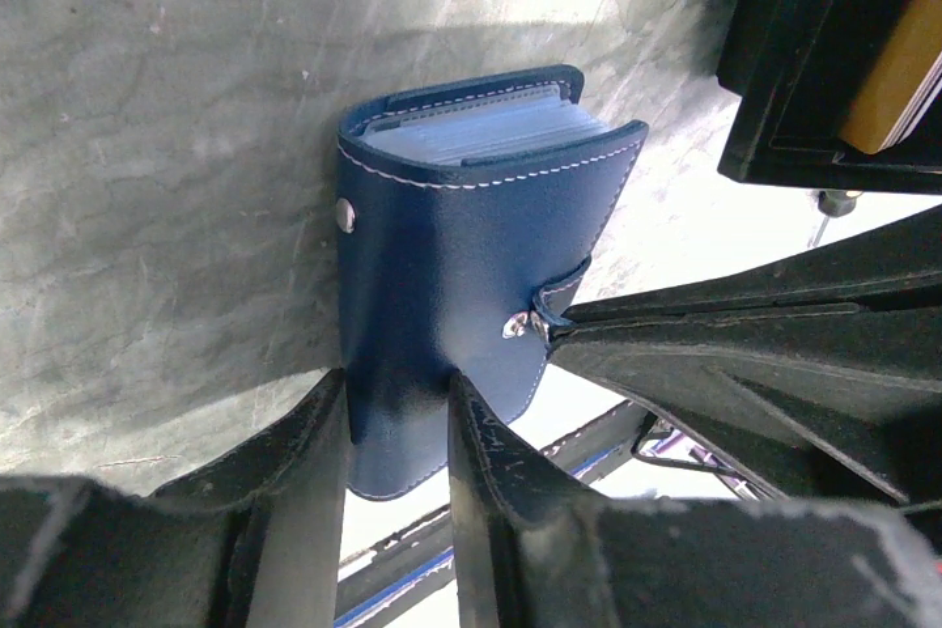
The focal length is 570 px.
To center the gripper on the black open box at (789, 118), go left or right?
Right, as far as I can tell.
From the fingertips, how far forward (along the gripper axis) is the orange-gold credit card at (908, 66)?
5.4 centimetres in the pointing direction.
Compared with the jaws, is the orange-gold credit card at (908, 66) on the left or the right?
Right, no doubt.
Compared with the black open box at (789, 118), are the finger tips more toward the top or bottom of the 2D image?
The finger tips are closer to the bottom edge than the black open box at (789, 118).
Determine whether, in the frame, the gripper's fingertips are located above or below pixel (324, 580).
The gripper's fingertips appear above pixel (324, 580) in the frame.
